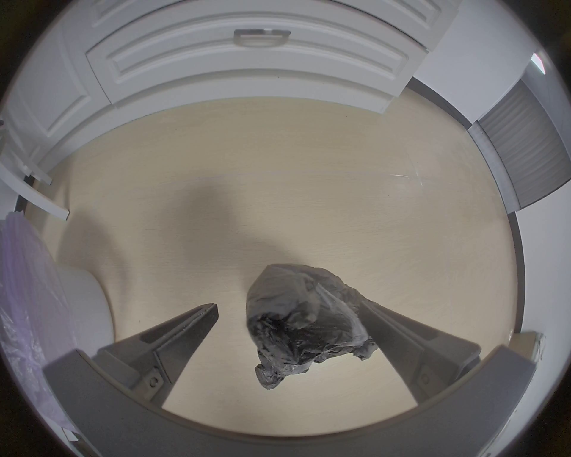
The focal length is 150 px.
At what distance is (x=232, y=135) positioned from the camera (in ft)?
0.897

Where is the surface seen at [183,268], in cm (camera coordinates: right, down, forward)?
(-15.0, 5.7, 19.6)

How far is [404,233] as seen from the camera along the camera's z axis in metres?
0.264

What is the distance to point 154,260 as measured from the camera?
19.2cm

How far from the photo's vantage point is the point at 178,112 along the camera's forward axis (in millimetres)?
282

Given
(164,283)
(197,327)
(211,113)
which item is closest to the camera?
(197,327)

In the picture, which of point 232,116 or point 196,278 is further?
point 232,116

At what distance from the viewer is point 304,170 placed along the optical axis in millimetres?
269

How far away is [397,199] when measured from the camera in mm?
284

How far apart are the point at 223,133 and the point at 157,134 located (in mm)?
174

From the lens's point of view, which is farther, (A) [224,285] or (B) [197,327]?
(A) [224,285]

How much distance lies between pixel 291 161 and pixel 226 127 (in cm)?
16.4

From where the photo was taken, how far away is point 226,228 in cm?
22.1

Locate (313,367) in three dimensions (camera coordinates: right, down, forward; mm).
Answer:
(41, 207, 180)

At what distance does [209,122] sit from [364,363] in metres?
0.561

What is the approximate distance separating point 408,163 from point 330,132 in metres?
0.236

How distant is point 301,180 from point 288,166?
0.038 metres

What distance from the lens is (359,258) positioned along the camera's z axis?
0.236 m

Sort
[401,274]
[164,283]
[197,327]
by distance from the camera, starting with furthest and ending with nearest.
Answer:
[401,274] > [164,283] > [197,327]

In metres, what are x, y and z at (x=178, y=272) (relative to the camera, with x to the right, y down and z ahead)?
(-0.157, 0.064, 0.193)

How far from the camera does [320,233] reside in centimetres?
23.9

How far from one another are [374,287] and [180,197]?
36.0 cm

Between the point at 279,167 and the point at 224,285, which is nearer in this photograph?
the point at 224,285
